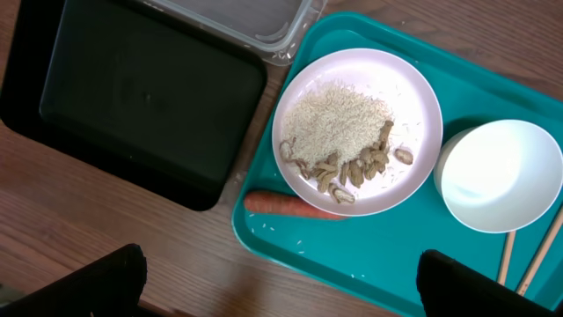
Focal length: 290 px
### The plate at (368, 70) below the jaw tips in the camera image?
No.

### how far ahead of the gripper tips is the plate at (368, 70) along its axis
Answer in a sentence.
The approach-axis offset between the TCP and the plate at (368, 70) is 25.3 centimetres.

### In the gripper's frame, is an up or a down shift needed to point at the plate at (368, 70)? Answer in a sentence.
In the tool frame, pointing straight at the plate at (368, 70) requires the gripper to move up.

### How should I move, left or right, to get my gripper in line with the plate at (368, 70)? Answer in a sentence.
The plate at (368, 70) is positioned to the gripper's right.

